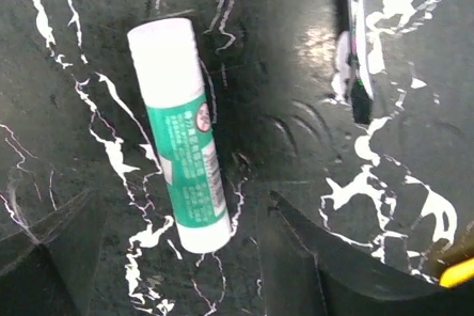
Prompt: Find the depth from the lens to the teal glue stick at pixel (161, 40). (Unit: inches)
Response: 5.4

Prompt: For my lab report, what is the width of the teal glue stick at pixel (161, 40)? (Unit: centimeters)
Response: 1.9

